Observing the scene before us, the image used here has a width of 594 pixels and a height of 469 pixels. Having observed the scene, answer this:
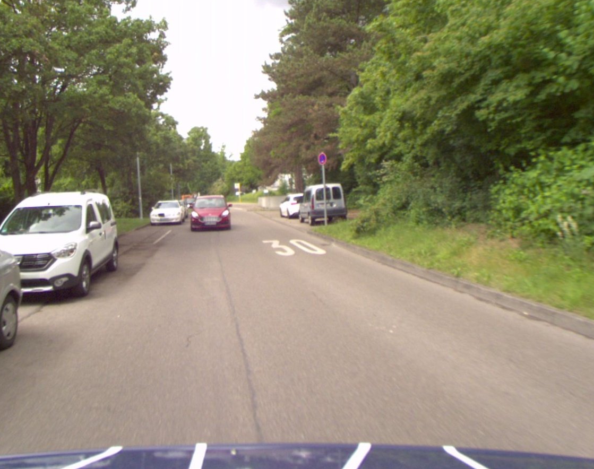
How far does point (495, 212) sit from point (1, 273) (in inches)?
350

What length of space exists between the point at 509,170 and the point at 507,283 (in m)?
3.69

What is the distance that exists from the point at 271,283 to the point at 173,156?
27660 millimetres

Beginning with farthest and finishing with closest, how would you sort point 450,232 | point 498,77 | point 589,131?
point 450,232 → point 498,77 → point 589,131

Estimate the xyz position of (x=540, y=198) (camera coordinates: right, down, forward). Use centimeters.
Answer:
(365, -61, 845)

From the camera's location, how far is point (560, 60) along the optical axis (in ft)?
26.4

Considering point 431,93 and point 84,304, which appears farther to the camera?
point 431,93

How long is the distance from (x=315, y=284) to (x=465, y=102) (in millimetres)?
4525

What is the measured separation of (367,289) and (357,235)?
5322mm

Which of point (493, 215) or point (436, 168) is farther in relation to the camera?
point (436, 168)

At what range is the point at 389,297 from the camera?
319 inches

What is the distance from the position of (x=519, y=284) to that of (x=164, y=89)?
12.2 meters

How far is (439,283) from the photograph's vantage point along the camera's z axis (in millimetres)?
8579

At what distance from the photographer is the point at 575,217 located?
750 cm

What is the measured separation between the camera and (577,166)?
8.08m

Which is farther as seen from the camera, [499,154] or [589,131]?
[499,154]

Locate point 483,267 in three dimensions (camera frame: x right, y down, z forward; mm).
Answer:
(2834, 492, 8544)

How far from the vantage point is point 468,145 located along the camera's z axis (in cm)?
1104

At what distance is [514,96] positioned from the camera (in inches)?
320

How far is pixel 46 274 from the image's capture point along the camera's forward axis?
674 cm

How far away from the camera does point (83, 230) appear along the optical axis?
7869 mm

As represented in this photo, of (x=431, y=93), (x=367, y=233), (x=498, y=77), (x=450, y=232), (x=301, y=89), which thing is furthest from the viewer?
(x=301, y=89)

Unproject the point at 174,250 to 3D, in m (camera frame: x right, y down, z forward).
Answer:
(-4.01, 0.51, 14.98)
